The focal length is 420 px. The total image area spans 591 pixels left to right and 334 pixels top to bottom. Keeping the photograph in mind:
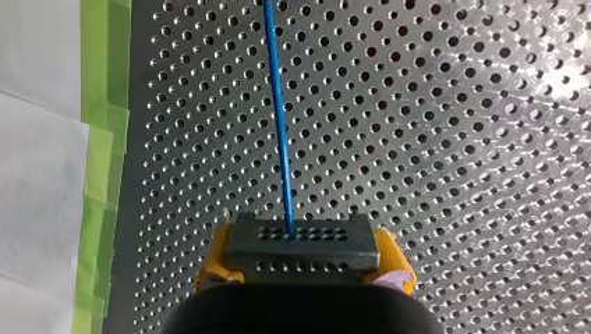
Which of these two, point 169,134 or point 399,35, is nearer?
point 399,35

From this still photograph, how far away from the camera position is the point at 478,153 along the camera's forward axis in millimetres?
356

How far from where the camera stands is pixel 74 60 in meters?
0.402

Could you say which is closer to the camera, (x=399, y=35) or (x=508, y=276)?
(x=399, y=35)

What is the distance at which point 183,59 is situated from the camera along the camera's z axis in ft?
1.253

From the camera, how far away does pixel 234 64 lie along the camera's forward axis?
0.372 metres

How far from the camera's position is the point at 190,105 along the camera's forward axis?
393 mm

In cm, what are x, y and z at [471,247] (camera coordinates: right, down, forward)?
(16.0, 6.3, 38.5)

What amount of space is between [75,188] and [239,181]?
0.186 metres

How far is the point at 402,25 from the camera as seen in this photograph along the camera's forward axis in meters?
0.335

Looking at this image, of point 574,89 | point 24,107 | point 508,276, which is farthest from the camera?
point 24,107

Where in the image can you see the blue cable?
(279, 118)

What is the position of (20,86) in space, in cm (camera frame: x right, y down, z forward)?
(-28.0, -9.3, 42.6)

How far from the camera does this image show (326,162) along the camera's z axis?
38.5 centimetres

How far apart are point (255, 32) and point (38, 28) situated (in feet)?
0.706

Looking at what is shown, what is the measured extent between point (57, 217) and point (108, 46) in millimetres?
208

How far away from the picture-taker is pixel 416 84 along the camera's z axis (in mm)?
349

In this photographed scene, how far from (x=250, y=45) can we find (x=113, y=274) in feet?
0.999

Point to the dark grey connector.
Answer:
[300,242]
